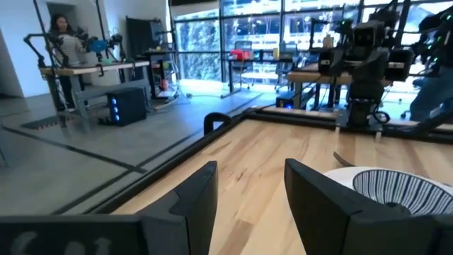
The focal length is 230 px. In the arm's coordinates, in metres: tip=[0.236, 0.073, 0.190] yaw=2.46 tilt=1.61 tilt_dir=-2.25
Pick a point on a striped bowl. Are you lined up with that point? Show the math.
Striped bowl: pixel (395, 188)
Where the gripper would land, going straight down: below the picture
Error right in the picture ≈ 0.250 m
Error up in the picture ≈ 0.212 m
Picture right, in the arm's axes = (cos(yaw), sin(yaw)) = (cos(2.46), sin(2.46)) = (-0.777, 0.630)
Picture up, in the arm's axes = (-sin(yaw), cos(yaw)) = (-0.630, -0.777)
Move = error right × picture right + error up × picture up = 0.250 × (-0.777, 0.630) + 0.212 × (-0.630, -0.777) = (-0.328, -0.007) m
New position = tip + move = (0.236, 0.073) + (-0.328, -0.007) = (-0.092, 0.066) m
Length of the move = √((-0.328)² + (-0.007)²) = 0.328 m
Lined up (within 0.02 m)? 0.328 ≥ 0.02, so no
